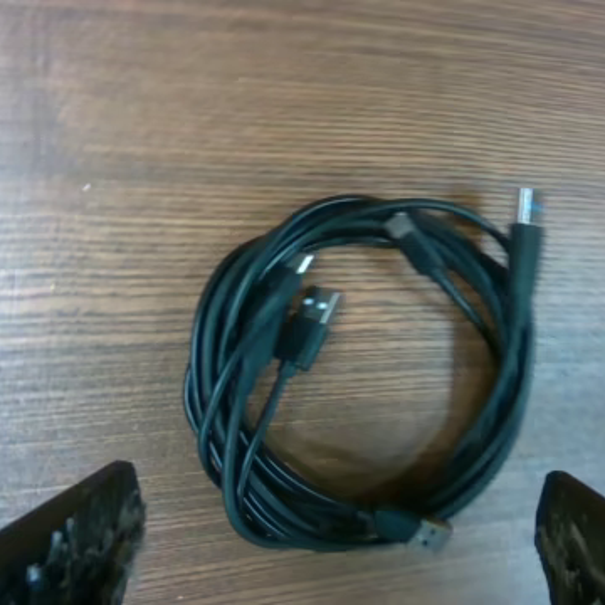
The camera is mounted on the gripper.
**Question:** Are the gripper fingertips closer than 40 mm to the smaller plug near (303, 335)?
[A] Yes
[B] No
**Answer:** [B] No

